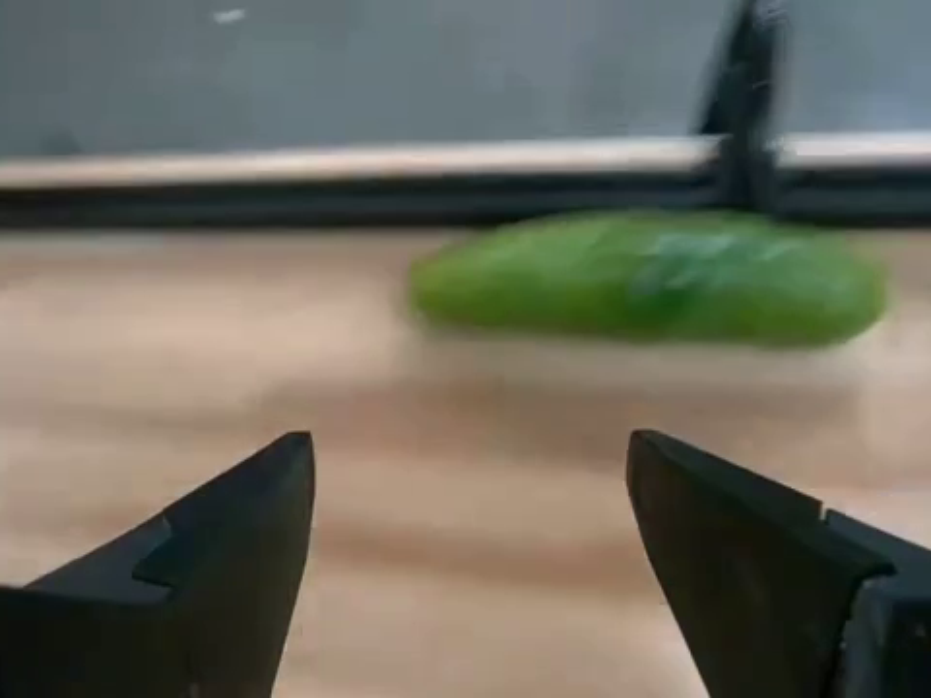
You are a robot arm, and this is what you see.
how wide the green cucumber is?

44 mm

How long would the green cucumber be if I held it up to a ruler?

159 mm

